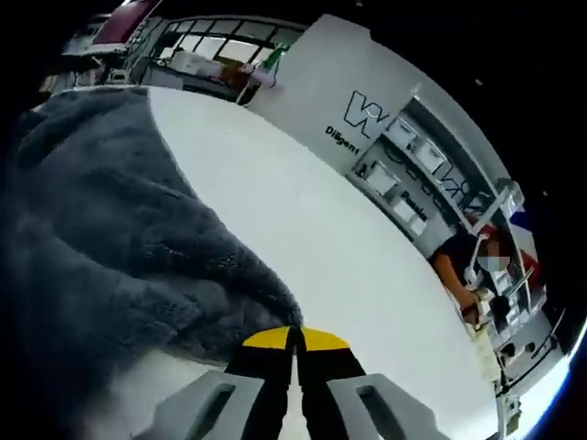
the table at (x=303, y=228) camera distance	26 cm
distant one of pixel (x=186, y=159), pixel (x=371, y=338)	pixel (x=186, y=159)
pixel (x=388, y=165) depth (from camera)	215 cm
